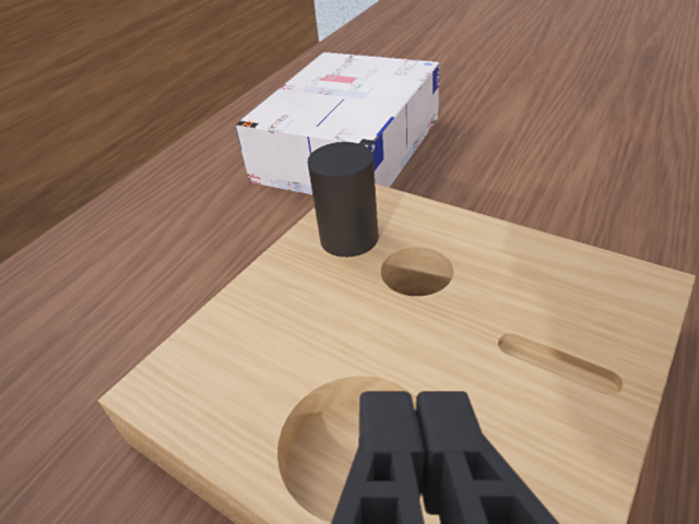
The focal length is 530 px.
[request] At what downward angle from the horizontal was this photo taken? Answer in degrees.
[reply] 41 degrees
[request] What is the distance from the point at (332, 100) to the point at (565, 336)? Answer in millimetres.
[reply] 217 millimeters
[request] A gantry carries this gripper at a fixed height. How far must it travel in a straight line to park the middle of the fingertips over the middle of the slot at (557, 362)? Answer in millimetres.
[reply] 90 millimeters
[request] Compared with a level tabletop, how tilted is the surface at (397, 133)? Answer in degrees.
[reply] 90 degrees
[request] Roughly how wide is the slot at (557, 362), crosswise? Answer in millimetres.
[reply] 11 millimeters
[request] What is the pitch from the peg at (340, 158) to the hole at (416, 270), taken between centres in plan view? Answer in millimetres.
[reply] 40 millimeters
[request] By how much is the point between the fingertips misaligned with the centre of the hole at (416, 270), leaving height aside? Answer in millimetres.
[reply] 123 millimeters
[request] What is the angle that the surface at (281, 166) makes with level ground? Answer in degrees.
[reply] 90 degrees
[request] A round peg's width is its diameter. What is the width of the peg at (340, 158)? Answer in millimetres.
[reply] 29 millimeters
